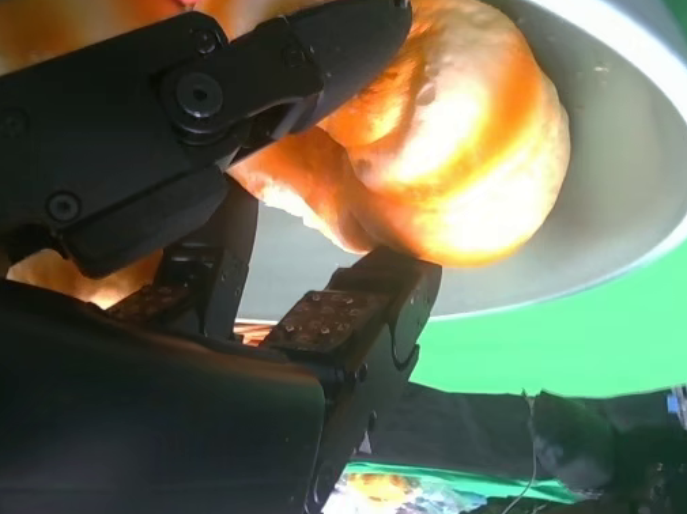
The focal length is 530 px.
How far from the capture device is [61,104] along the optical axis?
7.0 cm

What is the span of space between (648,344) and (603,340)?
4.1 centimetres

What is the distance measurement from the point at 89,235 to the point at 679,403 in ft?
4.00

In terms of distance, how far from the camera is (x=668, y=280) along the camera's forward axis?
35.1 cm

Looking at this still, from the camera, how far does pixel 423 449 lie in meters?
0.91

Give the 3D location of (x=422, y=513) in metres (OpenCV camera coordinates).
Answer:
(0.140, 0.456, 0.952)

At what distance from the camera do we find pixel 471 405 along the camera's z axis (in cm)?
94.3

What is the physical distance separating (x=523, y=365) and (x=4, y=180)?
22.14 inches

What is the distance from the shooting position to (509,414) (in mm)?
950

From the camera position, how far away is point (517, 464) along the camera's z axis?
928mm

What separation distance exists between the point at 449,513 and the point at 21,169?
100.2cm

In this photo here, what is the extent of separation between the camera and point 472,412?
941 mm

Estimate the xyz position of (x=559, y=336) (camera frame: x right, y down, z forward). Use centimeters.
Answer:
(19.0, 7.0, 47.3)

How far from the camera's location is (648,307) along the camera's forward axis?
0.40 m

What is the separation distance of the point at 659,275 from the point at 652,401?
32.27 inches

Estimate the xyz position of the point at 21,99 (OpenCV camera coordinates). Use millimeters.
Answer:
(-43, -21, 68)

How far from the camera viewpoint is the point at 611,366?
54.4 centimetres

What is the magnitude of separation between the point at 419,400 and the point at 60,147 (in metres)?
0.92
